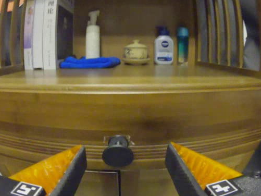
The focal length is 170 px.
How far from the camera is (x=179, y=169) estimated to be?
109 mm

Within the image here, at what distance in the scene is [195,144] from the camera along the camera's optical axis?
23.2 cm

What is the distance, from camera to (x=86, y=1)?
507 millimetres

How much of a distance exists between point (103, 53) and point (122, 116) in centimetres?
42.5

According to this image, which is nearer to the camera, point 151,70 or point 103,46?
point 151,70

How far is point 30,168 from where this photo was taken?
0.300 ft

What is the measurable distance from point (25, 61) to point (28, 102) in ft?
0.898

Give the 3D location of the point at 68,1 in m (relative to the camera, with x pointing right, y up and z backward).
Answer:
(-0.204, 0.357, -0.432)

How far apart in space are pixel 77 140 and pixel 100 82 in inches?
3.91

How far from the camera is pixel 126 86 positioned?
21.1 centimetres

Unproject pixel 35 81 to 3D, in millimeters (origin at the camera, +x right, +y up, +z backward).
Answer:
(-147, 25, -229)

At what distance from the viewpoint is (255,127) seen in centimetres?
23.3

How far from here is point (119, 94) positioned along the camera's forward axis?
0.205m

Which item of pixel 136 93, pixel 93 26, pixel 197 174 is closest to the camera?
pixel 197 174

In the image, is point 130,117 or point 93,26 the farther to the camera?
point 93,26

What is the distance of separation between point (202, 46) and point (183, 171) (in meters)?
0.544

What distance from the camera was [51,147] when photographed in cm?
22.5
